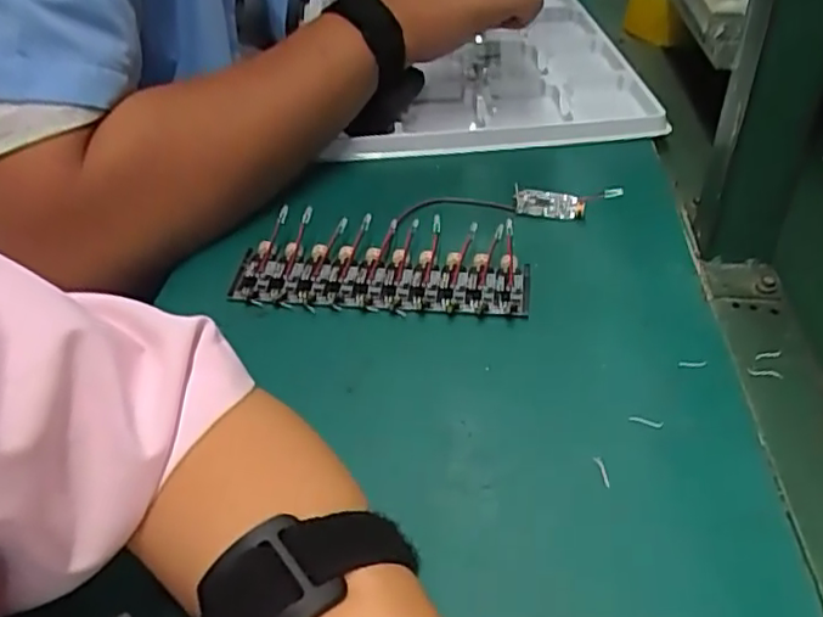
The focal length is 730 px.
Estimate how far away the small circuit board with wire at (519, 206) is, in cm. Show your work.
Edges: (408, 207), (619, 197)
Actual span: about 13.6 cm
Apparent span = sqrt((619 - 408)^2 + (207 - 197)^2) = 211 px
Distance from the camera = focal length * actual span / apparent span = 730 * 13.6 / 211 = 47.1 cm
